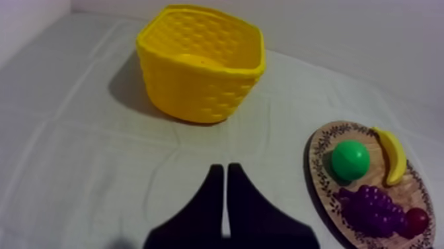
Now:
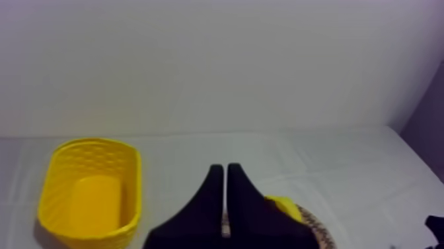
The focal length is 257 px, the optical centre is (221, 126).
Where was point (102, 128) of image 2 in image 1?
hidden
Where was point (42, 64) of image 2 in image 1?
out of view
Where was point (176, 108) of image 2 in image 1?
[290, 27]
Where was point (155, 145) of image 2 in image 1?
hidden
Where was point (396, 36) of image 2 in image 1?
out of view
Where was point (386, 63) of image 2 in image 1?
out of view
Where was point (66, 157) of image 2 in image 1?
[176, 22]
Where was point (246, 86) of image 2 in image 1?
[358, 26]
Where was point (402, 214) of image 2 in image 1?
out of view
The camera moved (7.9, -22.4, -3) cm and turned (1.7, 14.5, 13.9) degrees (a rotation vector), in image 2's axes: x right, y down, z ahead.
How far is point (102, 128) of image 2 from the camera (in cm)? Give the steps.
In image 1: hidden, so can't triangulate
Depth ≈ 67.1 cm
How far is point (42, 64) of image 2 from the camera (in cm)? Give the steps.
In image 1: out of view, so can't triangulate
Depth ≈ 50.4 cm
